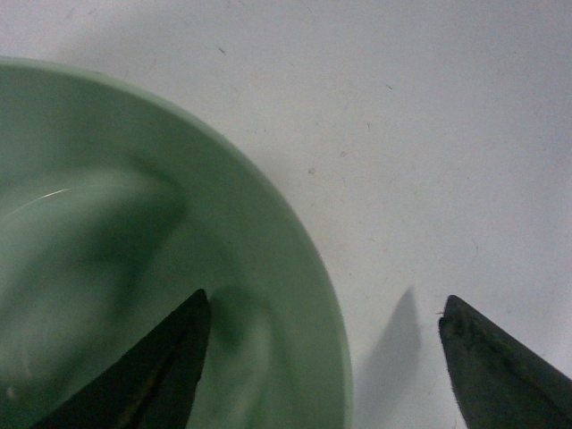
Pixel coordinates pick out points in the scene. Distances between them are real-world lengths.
<question>The spot at column 141, row 171 from the spot at column 100, row 145, distance? No need to be exact.</question>
<answer>Between the spot at column 141, row 171 and the spot at column 100, row 145, the distance is 1 centimeter.</answer>
<question>Let me know how far beyond the spot at column 462, row 342 the spot at column 544, row 328 sits along the viewing direction. No need to be exact.</question>
<answer>The range offset of the spot at column 544, row 328 beyond the spot at column 462, row 342 is 3 centimeters.</answer>
<question>How far is the spot at column 55, row 264 located from the spot at column 544, row 328? No need to be exact.</question>
<answer>distance from the spot at column 55, row 264 to the spot at column 544, row 328 is roughly 15 centimeters</answer>
<question>Is the separation between the spot at column 55, row 264 and the camera under 13 centimeters?</question>
<answer>Yes.</answer>
<question>Is the spot at column 100, row 145 at a shallower depth than the spot at column 437, row 90?</question>
<answer>Yes.</answer>
<question>Between the spot at column 437, row 90 and the spot at column 462, row 342, how far is it? No need to be exact.</question>
<answer>The direct distance between the spot at column 462, row 342 and the spot at column 437, row 90 works out to 8 centimeters.</answer>
